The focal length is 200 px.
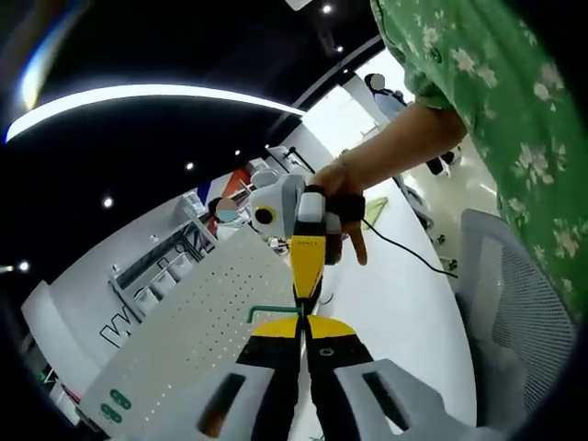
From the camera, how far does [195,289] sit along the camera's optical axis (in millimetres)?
371

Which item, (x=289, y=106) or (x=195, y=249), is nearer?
(x=195, y=249)

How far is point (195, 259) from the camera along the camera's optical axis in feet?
9.04

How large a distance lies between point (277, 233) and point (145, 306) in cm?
218.9

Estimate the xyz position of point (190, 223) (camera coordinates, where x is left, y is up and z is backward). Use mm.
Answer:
(1565, 15, -2494)

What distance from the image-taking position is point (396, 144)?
0.727 feet

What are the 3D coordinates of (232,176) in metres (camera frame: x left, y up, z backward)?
(1.697, 1.226, -4.672)

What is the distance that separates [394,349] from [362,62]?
20.272 feet

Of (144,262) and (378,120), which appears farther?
(378,120)

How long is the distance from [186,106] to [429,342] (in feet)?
10.50

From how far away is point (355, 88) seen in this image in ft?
14.64

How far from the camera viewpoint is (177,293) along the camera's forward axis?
335 mm

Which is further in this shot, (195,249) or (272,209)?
(195,249)

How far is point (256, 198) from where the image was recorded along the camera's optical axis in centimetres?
23.1

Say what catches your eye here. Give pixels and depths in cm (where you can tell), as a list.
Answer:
- green wire hook [268,310]
- grey mesh chair [514,303]
- white table [395,303]: 38.8 cm
- black cable [409,250]
- white perforated mounting plate [197,340]: 30.8 cm

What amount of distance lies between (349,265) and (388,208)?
336 millimetres

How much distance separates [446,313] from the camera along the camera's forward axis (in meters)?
0.26

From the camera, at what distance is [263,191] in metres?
0.23
